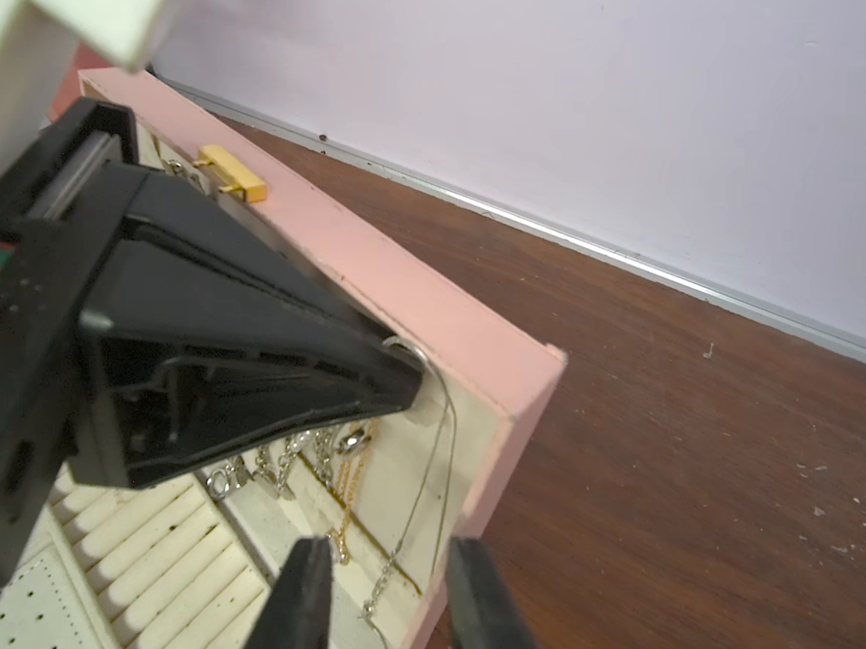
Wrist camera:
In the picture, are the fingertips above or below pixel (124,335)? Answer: below
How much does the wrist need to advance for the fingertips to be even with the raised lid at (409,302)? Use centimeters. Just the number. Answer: 5.0
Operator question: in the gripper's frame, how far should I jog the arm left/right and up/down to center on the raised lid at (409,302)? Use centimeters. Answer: right by 0.9, then up by 2.3
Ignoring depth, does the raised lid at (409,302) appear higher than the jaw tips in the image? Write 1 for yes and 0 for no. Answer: 1
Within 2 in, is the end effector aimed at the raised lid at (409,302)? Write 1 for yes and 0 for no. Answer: 1
